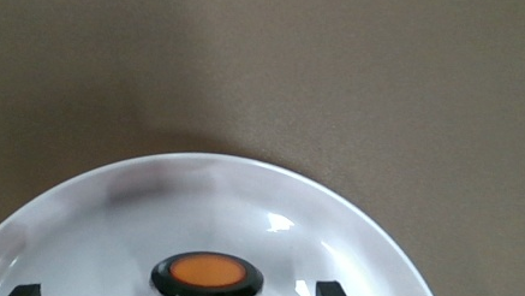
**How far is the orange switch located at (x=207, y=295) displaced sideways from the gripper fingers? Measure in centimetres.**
right 1.0 centimetres

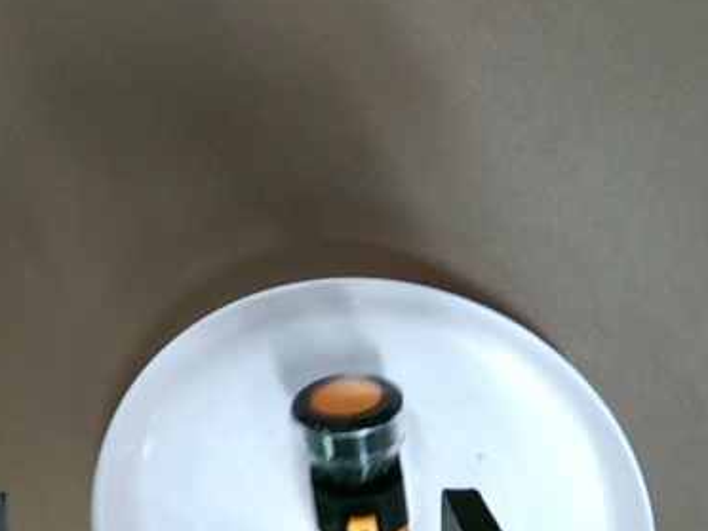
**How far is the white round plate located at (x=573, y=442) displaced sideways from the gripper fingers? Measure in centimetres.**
right 10.8 centimetres

